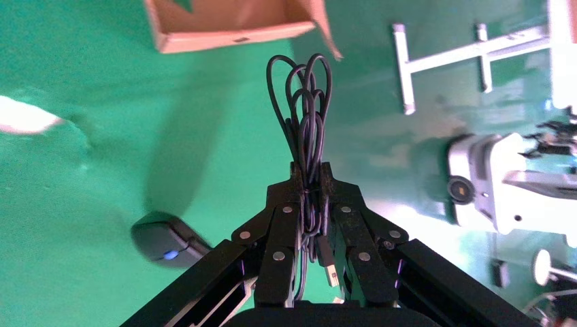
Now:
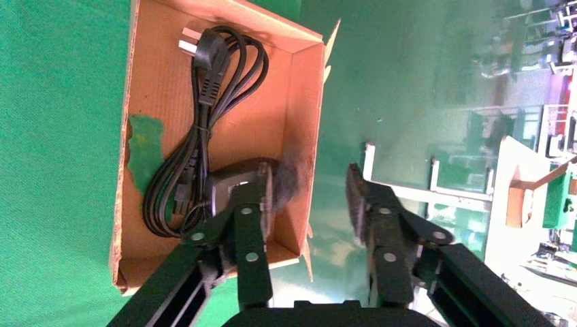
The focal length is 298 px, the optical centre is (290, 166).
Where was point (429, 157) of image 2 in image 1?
[469, 19]
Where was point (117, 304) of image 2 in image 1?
[173, 80]
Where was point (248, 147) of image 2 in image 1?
out of view
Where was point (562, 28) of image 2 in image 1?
out of view
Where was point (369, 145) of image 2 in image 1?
[396, 25]
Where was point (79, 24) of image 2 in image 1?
out of view
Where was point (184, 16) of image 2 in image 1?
out of view
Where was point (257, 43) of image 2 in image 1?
out of view
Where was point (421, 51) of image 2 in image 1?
out of view
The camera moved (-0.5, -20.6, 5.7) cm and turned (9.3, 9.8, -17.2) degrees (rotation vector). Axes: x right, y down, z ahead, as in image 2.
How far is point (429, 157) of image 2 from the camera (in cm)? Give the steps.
Same point in image 1: (469, 19)
Lens distortion: small
With the camera's turn undone = (469, 19) rotated by (-9.3, -9.8, 17.2) degrees = (423, 128)
Parallax in y = 128 - 157 = -29 px
Pixels from centre = 128 - 166 = -38 px
Depth = (focal length · move down - pixels from centre · move ahead) / parallax = (298 · (-20.6) - (-38) · 5.7) / (-29) = (-6138.8 - (-216.6)) / (-29) = -5922.2 / (-29) = 204.2 cm
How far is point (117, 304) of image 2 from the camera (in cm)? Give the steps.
Same point in image 1: (173, 80)
Lens distortion: small
With the camera's turn undone = (173, 80) rotated by (-9.3, -9.8, 17.2) degrees = (142, 86)
Parallax in y = 86 - 304 = -218 px
Pixels from centre = 86 - 166 = -80 px
Depth = (focal length · move down - pixels from centre · move ahead) / parallax = (298 · (-20.6) - (-80) · 5.7) / (-218) = (-6138.8 - (-456)) / (-218) = -5682.8 / (-218) = 26.1 cm
